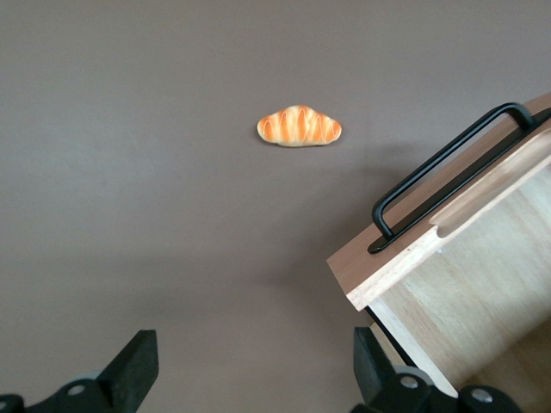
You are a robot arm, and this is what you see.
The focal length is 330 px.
If the picture were gradually cropped from its right side, which of the small striped bread roll located at x=297, y=125 or the handle located at x=527, y=122 would survive longer? the small striped bread roll
If a cloth were dragged sideways across the view toward the left, which would be the final one it met, the small striped bread roll located at x=297, y=125 or the handle located at x=527, y=122? the small striped bread roll
